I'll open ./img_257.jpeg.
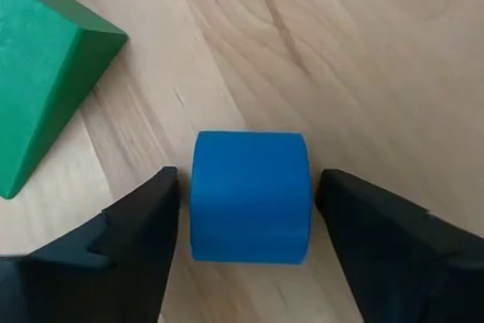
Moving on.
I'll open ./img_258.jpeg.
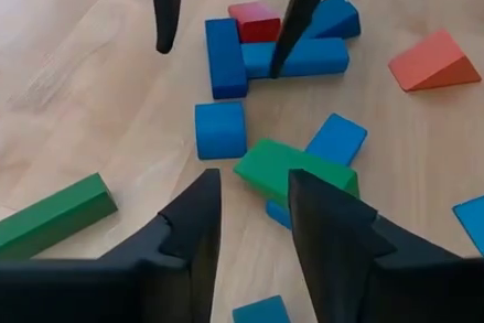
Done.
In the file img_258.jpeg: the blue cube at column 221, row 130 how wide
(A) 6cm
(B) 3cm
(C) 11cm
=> B
